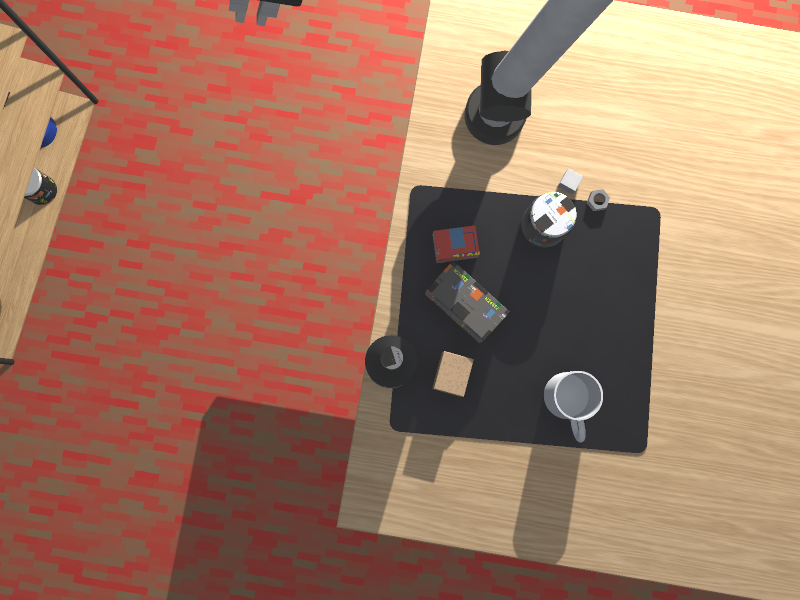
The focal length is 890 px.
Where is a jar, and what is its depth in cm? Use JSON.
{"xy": [548, 219], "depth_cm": 142.5}
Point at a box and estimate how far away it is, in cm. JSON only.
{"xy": [466, 302], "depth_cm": 142.9}
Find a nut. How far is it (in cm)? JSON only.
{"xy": [600, 194], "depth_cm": 151.7}
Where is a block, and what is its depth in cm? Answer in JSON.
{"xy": [570, 181], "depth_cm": 150.2}
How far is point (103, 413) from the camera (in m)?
2.150
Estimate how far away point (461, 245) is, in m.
1.476
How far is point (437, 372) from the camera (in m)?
1.456
